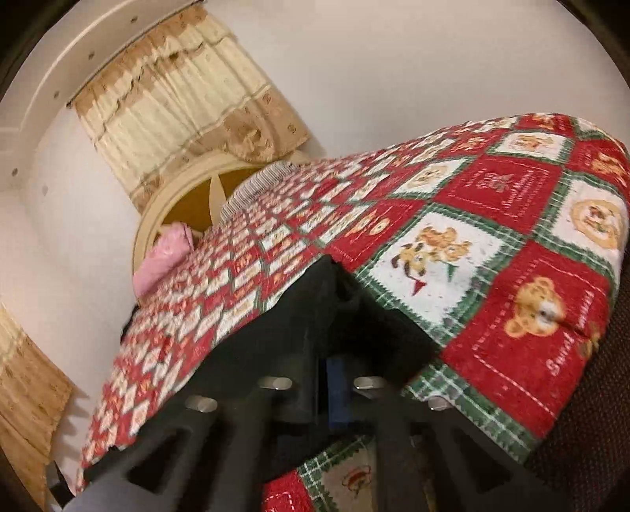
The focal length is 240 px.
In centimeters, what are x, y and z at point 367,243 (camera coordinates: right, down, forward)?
(4.2, -2.4, 20.3)

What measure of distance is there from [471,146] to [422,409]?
298 mm

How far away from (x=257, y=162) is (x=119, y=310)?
1.904m

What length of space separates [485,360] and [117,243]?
93.86 inches

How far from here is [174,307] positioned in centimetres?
72.5

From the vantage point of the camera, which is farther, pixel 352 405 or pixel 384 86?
pixel 384 86

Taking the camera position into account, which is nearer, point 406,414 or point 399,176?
point 406,414

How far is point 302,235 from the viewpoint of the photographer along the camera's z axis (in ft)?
1.575

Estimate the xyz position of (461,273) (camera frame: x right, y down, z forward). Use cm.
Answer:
(8.0, 0.1, 11.8)

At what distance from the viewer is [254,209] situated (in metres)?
1.172

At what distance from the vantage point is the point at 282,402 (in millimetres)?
70

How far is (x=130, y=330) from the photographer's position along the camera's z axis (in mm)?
1057

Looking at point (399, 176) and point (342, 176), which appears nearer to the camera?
point (399, 176)

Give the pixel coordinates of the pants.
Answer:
[315,315]

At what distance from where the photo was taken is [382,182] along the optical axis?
359mm

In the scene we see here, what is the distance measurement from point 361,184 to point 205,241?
1.233 m

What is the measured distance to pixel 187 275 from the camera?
3.235 ft

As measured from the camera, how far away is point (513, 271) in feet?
0.312
